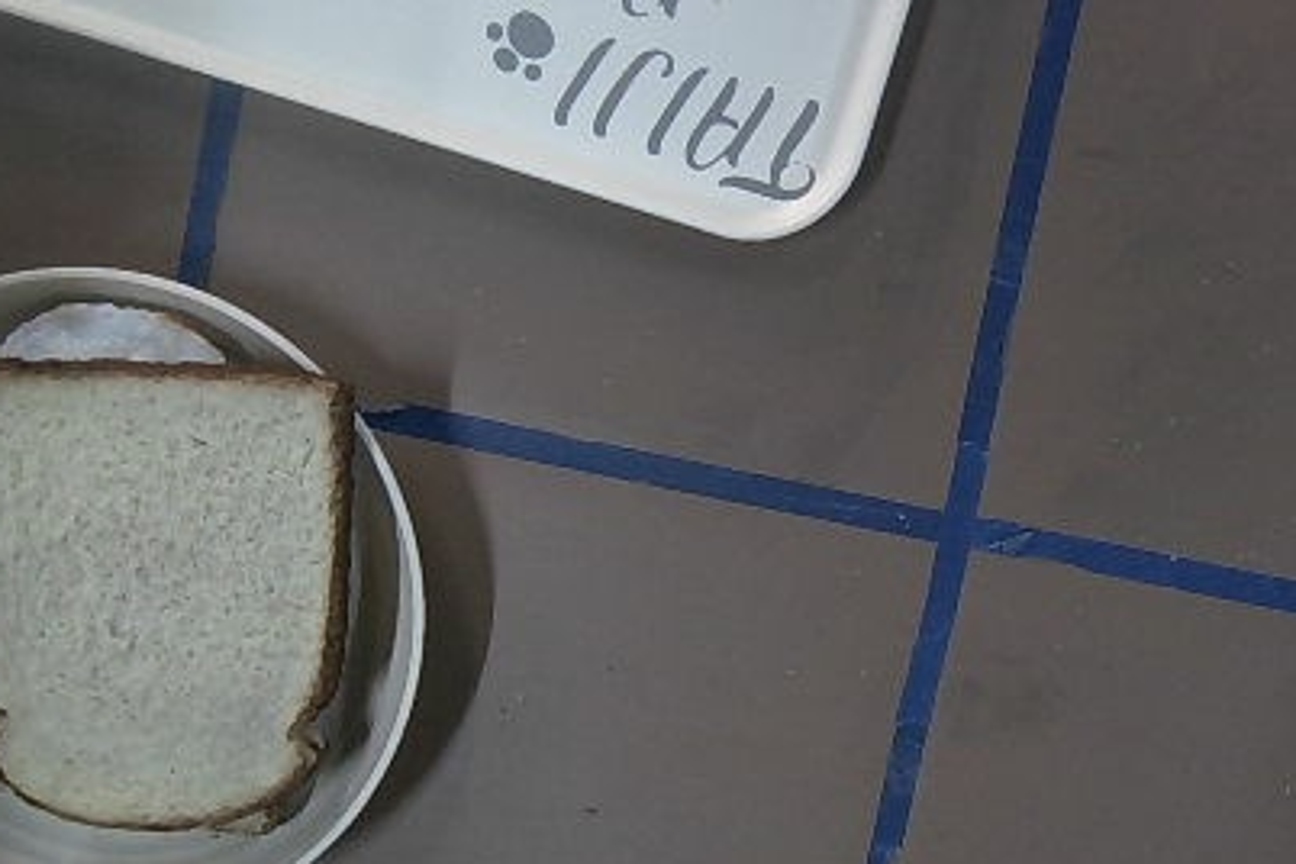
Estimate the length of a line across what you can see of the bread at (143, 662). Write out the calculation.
Real span: about 13.7 cm
Edges: (143, 365), (143, 826)
Span in the image = 826 - 365 = 461 px
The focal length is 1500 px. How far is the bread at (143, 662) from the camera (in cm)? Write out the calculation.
Depth = focal length * real span / span in the image = 1500 * 13.7 / 461 = 44.6 cm
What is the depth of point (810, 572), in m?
0.463
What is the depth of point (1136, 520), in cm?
46.0
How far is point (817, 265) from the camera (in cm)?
45.5
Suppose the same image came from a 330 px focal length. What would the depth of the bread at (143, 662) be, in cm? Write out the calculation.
Depth = focal length * real span / span in the image = 330 * 13.7 / 461 = 9.8 cm
